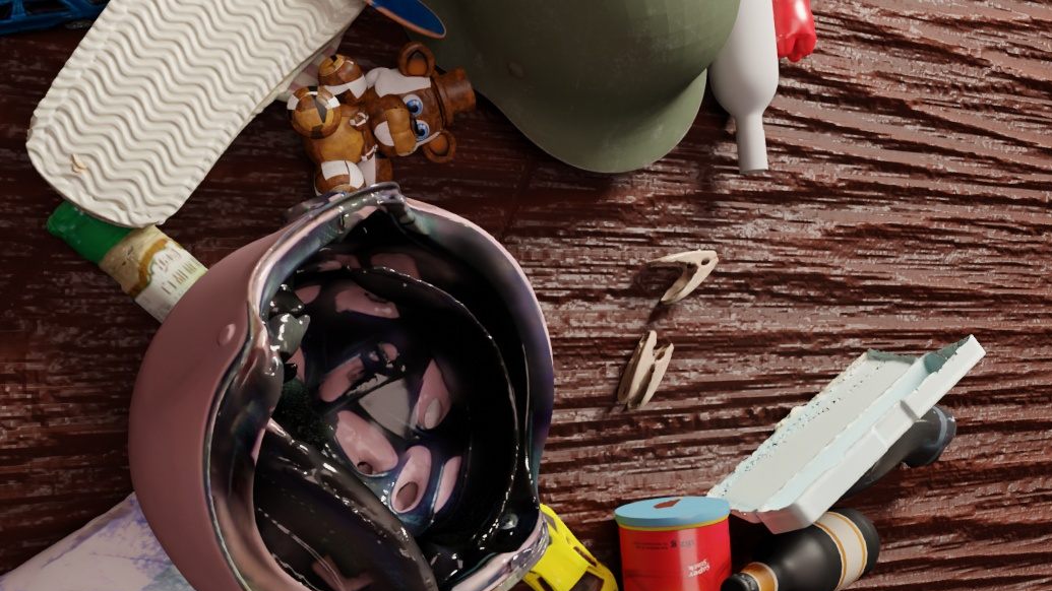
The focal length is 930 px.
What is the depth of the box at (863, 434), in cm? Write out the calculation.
Edge pixels: (771, 532), (973, 335)
Real size ≈ 20.8 cm
Apparent size = √((973 − 771)² + (532 − 335)²) = 282 px
Distance = focal length × real size / apparent size = 930 × 20.8 / 282 = 68.6 cm
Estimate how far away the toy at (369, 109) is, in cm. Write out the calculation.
Edge pixels: (297, 132), (467, 75)
Real size ≈ 11.0 cm
Apparent size = √((467 − 297)² + (132 − 75)²) = 179 px
Distance = focal length × real size / apparent size = 930 × 11.0 / 179 = 57.2 cm
